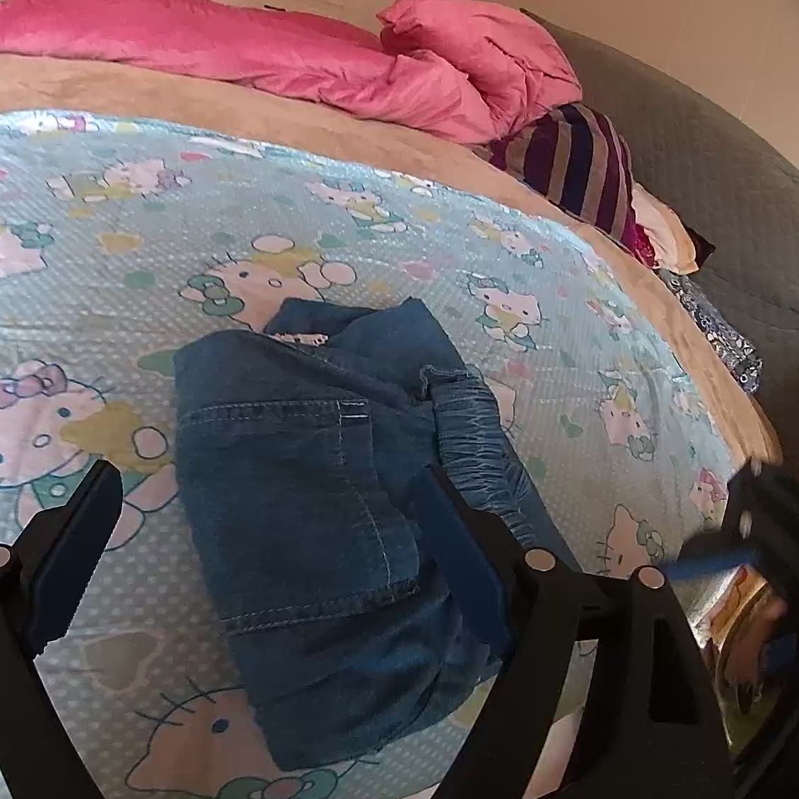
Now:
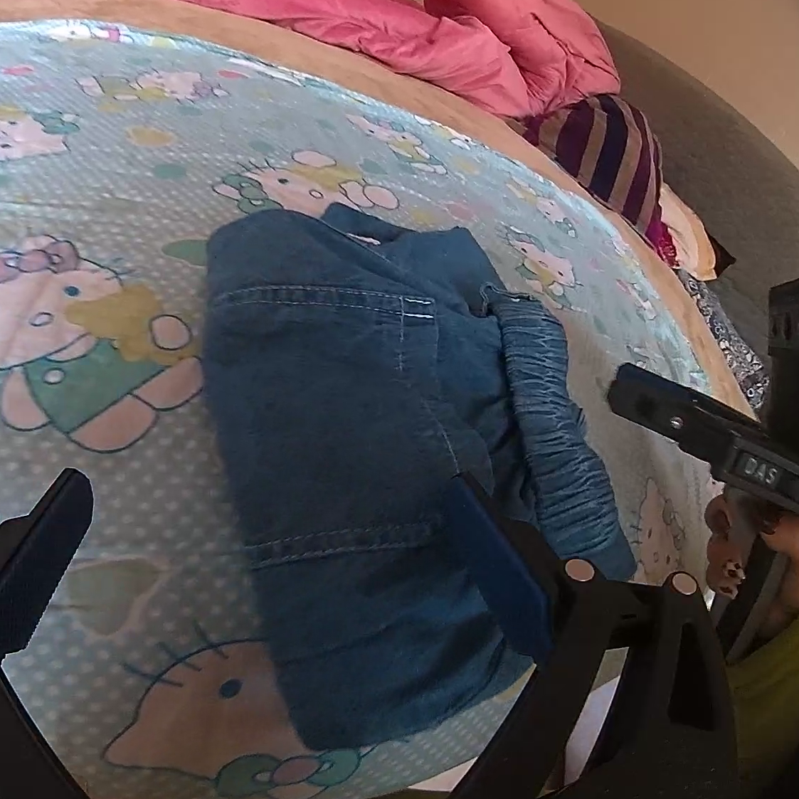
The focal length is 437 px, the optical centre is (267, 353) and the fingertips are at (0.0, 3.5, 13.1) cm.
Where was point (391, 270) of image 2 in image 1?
[332, 371]
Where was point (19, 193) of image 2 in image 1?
[7, 316]
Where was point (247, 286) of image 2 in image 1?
[206, 406]
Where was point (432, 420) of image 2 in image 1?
[364, 512]
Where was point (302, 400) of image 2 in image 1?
[254, 503]
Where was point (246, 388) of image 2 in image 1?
[210, 495]
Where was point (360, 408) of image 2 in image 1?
[298, 510]
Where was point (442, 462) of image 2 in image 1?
[370, 548]
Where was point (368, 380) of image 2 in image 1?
[309, 481]
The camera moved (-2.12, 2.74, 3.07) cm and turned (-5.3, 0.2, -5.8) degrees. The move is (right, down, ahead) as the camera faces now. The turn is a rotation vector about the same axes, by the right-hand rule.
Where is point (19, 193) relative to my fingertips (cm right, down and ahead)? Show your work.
In image 1: (7, 316)
Lens distortion: too large to triangulate
Depth ≈ 19.9 cm
Right of the camera ≈ -13.6 cm
Down from the camera ≈ -8.8 cm
From the fingertips = (right, down, depth) - fingertips = (-13.6, -8.8, 19.9) - (0.0, 3.5, 13.1) = (-13.6, -12.3, 6.8) cm
Would the fingertips close on that exact spot? no
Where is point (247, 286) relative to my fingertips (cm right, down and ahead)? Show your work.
In image 1: (206, 406)
Lens distortion: small
With the camera's turn undone = (206, 406) rotated by (5.3, -0.2, 5.8) degrees = (202, 359)
Parallax in y = 359 - 286 = 73 px
Pixels from centre = 359 - 353 = 6 px
Depth = (focal length * move down - pixels from centre * move ahead) / parallax = (437 * 2.74 - 6 * 3.07) / 73 = (1197.38 - 18.42) / 73 = 1178.96 / 73 = 16.2 cm
Right of the camera = (x - centre x) * depth / focal length = (247 - 267) * 16.2 / 437 = -0.7 cm
Down from the camera = (y - centre y) * depth / focal length = (286 - 353) * 16.2 / 437 = -2.5 cm
From the fingertips = (right, down, depth) - fingertips = (-0.7, -2.5, 16.2) - (0.0, 3.5, 13.1) = (-0.7, -6.0, 3.1) cm
Would the fingertips close on that exact spot? no
